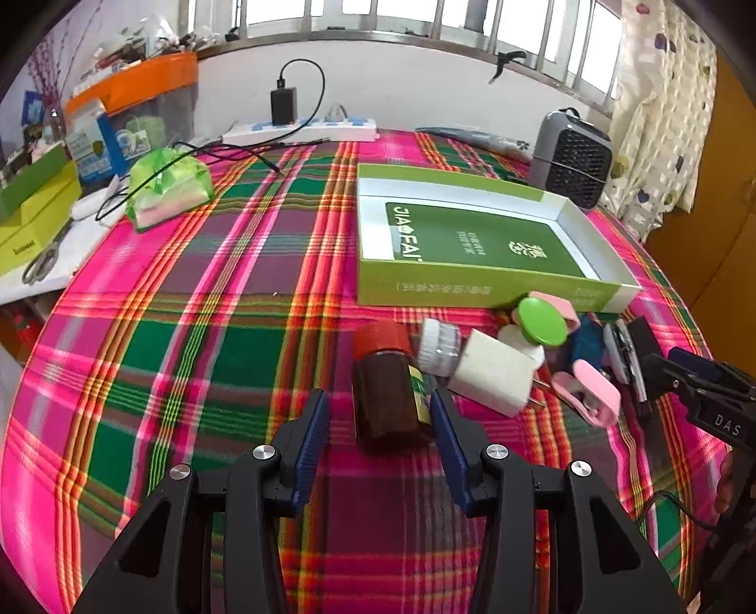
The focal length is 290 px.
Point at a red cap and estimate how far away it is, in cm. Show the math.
Location: (379, 335)
Endpoints: (353, 341), (408, 336)
Size in pixels = √((408 - 353)² + (341 - 336)²) = 55 px
Physical size ≈ 2.5 cm
Depth = focal length × physical size / size in pixels = 290 × 2.5 / 55 = 13.2 cm
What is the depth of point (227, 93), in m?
0.430
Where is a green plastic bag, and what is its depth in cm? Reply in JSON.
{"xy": [182, 186], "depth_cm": 21.3}
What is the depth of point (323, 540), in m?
0.093
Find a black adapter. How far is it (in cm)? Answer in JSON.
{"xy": [282, 97], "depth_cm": 33.8}
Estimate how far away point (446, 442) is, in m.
0.089
